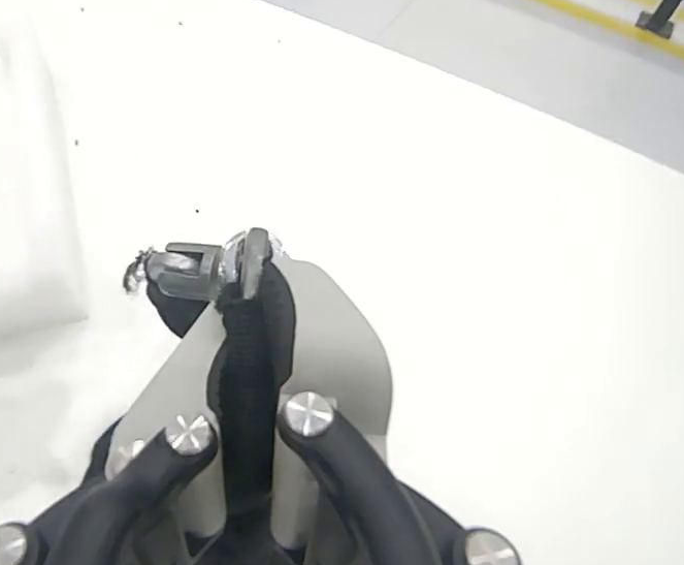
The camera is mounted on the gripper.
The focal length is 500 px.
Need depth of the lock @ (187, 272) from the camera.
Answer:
111 mm
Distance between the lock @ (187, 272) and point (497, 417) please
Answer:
234 mm
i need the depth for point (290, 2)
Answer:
2030 mm
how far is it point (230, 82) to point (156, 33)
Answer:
98 mm
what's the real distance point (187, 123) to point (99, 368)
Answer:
209 mm
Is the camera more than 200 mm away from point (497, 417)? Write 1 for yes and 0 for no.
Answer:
1
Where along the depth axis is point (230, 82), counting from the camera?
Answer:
412 mm
